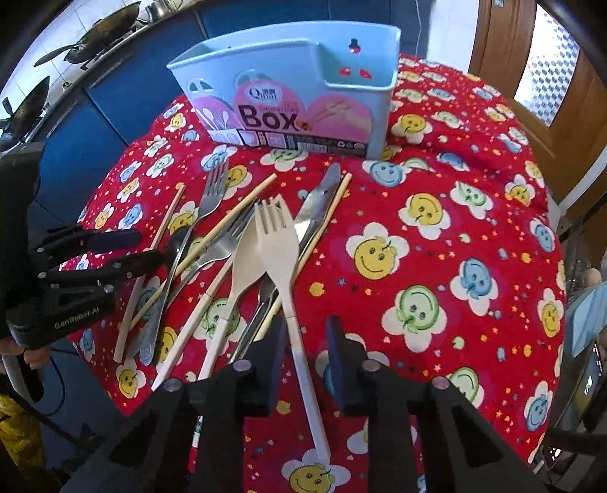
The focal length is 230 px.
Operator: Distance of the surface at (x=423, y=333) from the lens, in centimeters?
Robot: 11.9 centimeters
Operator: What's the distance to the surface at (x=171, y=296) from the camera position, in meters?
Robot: 0.156 meters
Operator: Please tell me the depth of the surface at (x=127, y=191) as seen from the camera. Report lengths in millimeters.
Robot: 220 millimeters
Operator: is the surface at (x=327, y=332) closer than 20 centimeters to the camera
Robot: yes
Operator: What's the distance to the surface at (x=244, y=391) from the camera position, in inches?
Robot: 2.7 inches
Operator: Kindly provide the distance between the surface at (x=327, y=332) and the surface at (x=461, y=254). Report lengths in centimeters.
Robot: 10.7 centimeters
